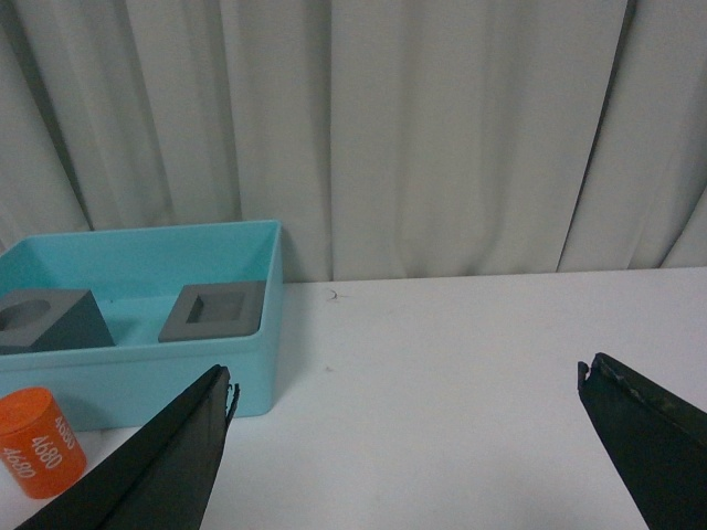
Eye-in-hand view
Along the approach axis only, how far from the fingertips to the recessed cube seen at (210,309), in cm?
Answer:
29.0
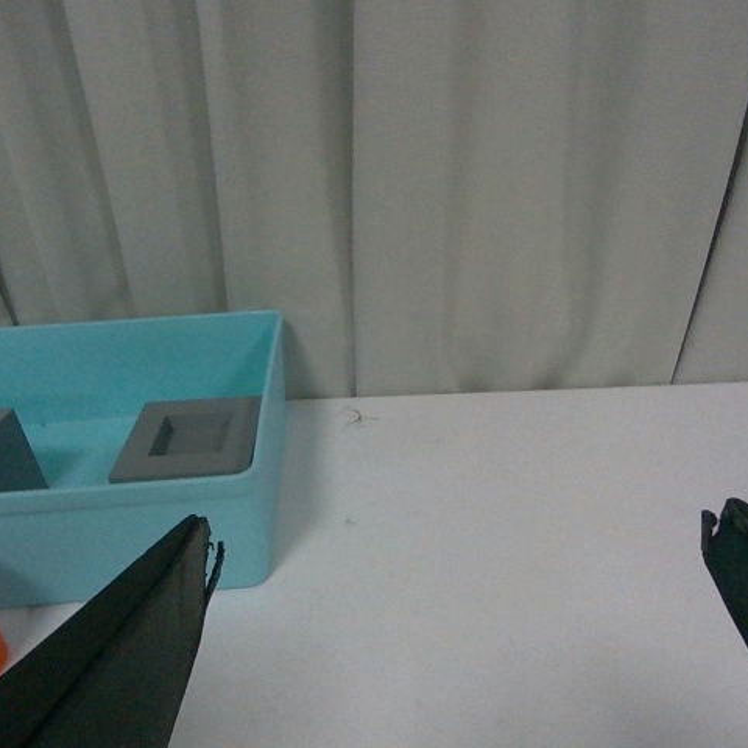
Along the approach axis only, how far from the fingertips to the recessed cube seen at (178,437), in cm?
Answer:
28.9
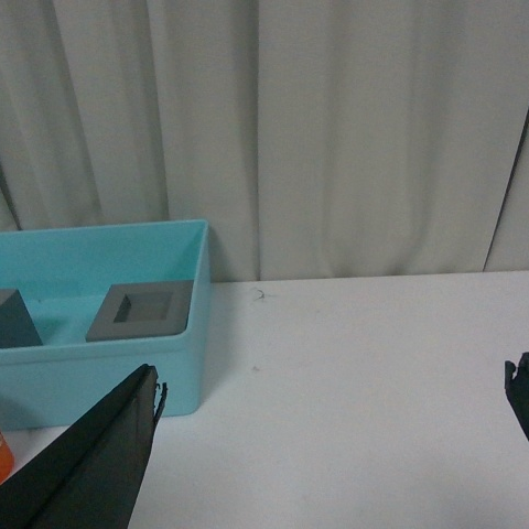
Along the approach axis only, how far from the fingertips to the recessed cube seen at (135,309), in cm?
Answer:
28.9
